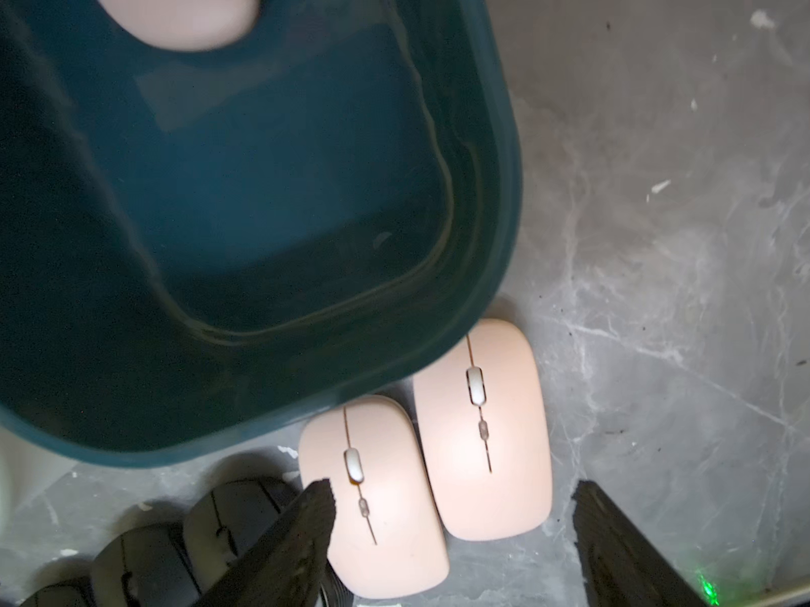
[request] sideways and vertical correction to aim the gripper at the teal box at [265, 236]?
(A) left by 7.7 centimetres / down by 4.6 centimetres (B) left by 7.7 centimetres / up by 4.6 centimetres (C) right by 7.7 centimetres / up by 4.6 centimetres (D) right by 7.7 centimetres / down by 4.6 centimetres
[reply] (B) left by 7.7 centimetres / up by 4.6 centimetres
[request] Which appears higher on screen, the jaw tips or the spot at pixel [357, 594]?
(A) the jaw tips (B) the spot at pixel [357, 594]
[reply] (A) the jaw tips
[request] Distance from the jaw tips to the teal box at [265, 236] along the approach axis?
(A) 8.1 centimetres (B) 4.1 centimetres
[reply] (A) 8.1 centimetres
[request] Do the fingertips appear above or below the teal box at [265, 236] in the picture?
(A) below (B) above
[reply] (A) below
